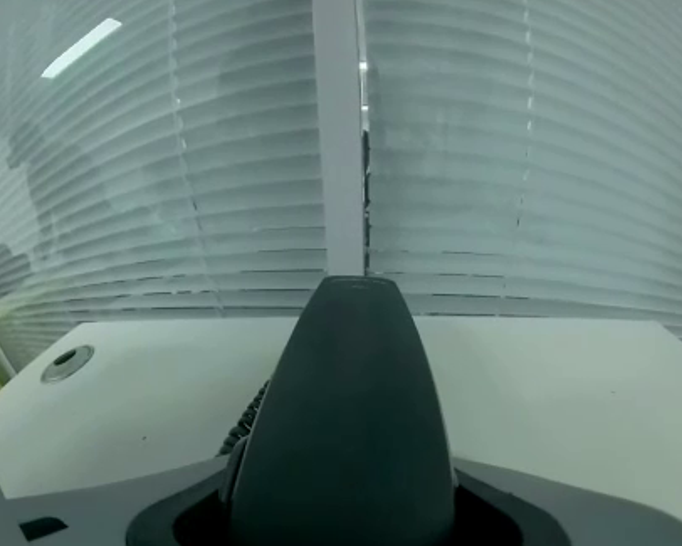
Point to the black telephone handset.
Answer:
(350,402)

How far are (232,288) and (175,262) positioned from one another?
0.266 ft

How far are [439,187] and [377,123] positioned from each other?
0.076m

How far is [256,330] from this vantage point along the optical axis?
0.233 m

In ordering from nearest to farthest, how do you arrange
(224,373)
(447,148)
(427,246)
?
(224,373) → (447,148) → (427,246)

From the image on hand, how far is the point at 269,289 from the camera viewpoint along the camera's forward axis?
0.287m

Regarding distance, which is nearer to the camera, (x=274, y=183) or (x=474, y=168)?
(x=474, y=168)

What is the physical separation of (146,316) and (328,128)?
1.132 feet

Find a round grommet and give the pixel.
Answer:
[66, 365]

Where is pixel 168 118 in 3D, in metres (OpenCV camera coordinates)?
(-0.177, -0.170, 0.226)

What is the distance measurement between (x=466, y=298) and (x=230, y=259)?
0.851 feet

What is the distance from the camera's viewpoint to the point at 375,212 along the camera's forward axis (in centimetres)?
23.3

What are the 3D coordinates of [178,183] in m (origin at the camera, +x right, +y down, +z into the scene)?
(-0.174, -0.103, 0.251)

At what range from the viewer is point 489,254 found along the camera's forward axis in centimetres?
23.1

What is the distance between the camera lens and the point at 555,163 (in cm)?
19.3

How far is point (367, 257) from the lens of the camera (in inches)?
9.80

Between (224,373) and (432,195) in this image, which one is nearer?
(224,373)

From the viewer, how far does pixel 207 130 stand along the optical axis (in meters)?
0.229

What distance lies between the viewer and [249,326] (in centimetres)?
23.9
